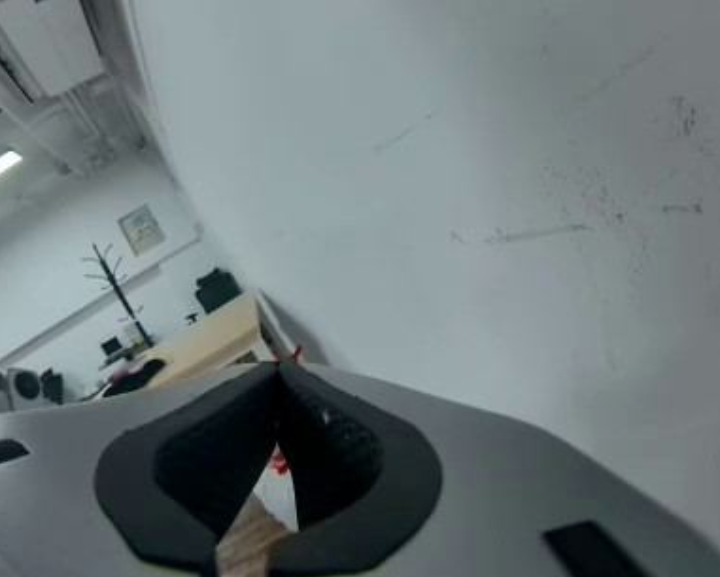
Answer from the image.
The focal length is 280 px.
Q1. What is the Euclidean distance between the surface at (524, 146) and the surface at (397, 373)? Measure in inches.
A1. Straight line: 22.8 inches.

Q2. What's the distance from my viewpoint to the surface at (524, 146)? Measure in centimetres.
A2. It's roughly 18.8 centimetres from the lens.

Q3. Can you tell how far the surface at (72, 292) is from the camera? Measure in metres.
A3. That's 2.121 metres.

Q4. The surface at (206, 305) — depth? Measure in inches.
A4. About 107.7 inches.

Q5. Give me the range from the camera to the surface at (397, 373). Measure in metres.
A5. The camera is 0.690 metres from the surface at (397, 373).

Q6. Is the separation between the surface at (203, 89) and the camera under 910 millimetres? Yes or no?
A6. Yes

